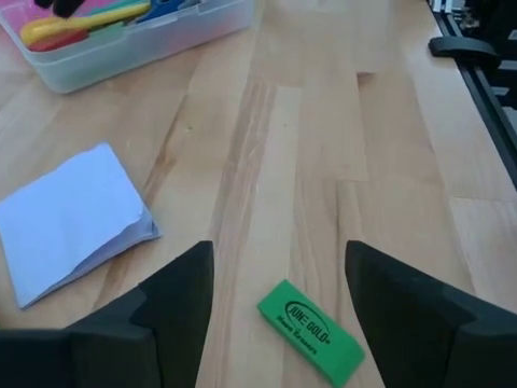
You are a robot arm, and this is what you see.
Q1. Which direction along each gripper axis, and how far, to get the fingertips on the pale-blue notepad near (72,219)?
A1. 107 mm left, 21 mm down, 77 mm forward

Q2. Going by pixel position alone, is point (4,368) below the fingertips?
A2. yep

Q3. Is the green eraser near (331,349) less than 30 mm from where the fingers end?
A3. nope

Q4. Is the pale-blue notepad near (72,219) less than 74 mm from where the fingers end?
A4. nope

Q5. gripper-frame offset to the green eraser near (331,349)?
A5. 25 mm right, 58 mm down, 23 mm forward

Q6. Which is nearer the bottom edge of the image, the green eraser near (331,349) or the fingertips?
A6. the green eraser near (331,349)

